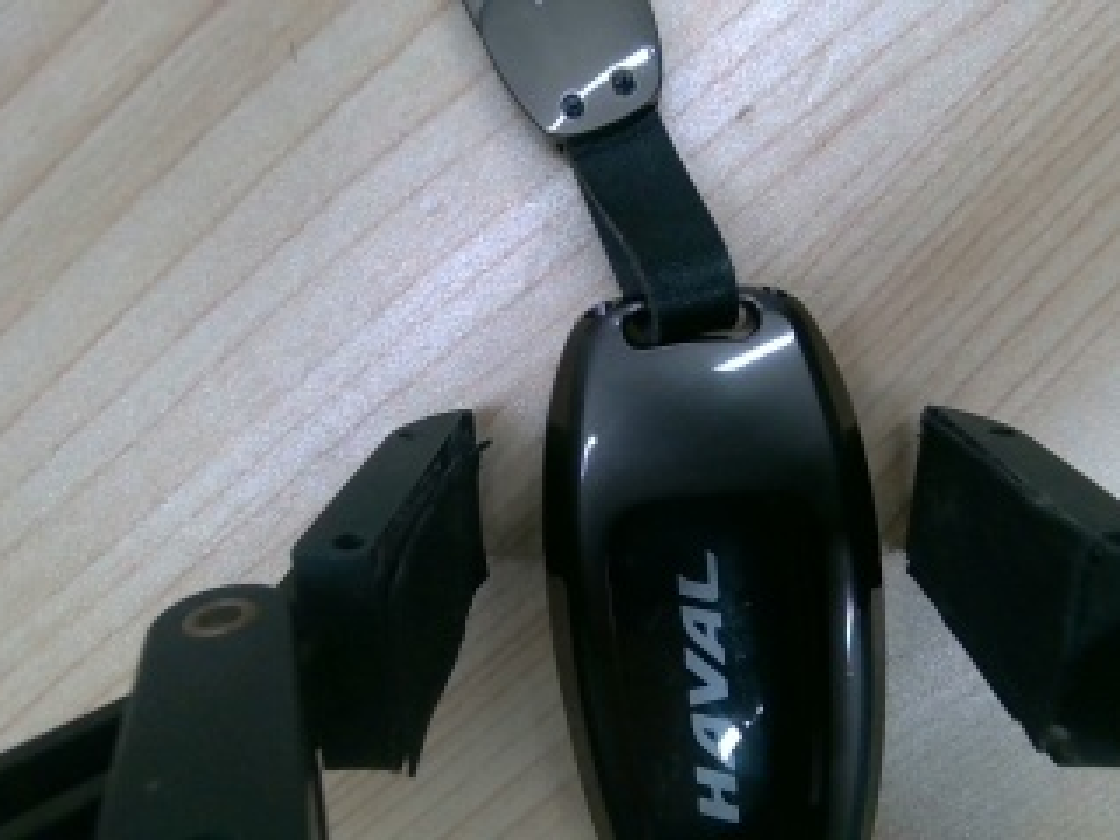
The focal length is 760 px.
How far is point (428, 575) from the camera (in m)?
0.075
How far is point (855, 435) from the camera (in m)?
0.089
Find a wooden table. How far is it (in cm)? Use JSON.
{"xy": [141, 264], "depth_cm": 10.5}
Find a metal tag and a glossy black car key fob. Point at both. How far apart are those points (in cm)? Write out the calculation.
Metal tag: at (568, 54), depth ≈ 9.2 cm
Glossy black car key fob: at (712, 579), depth ≈ 9.0 cm
Gap in the image plane ≈ 6.6 cm
Depth gap = 9.2 - 9.0 = 0.2 cm
Total distance = √(gap in the image plane² + depth gap²) = √(6.6² + 0.2²) = 6.6 cm
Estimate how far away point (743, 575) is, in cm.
8.9
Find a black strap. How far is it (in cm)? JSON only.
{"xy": [659, 211], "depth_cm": 8.9}
